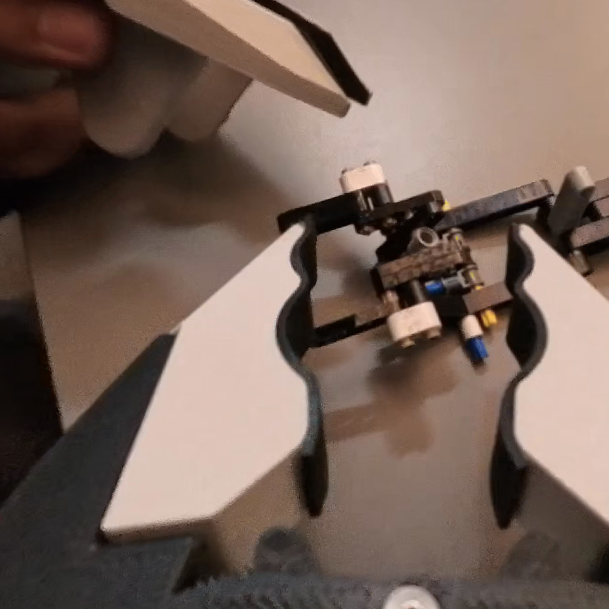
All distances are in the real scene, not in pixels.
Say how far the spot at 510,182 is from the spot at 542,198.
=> 23 mm
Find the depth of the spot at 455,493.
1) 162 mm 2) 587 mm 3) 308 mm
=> 1)
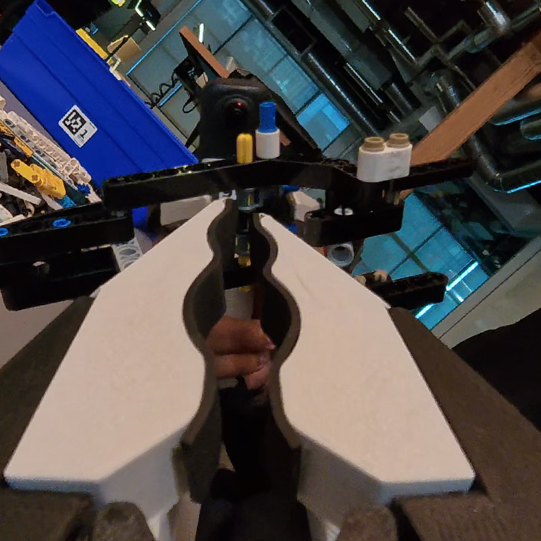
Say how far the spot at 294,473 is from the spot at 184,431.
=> 18 mm
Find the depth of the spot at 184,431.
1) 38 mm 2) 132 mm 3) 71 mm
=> 3)
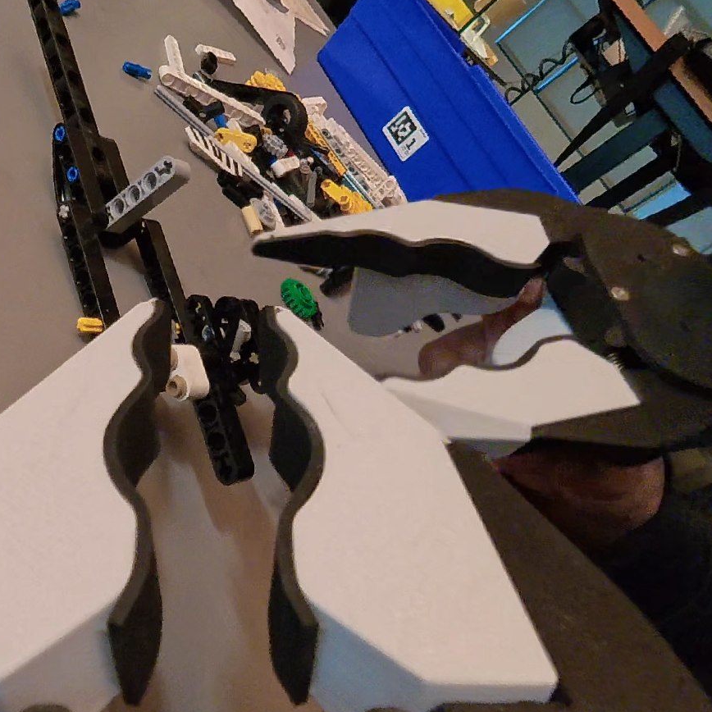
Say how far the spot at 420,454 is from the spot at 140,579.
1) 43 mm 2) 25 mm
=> 1)
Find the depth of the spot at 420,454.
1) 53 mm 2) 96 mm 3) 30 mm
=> 2)
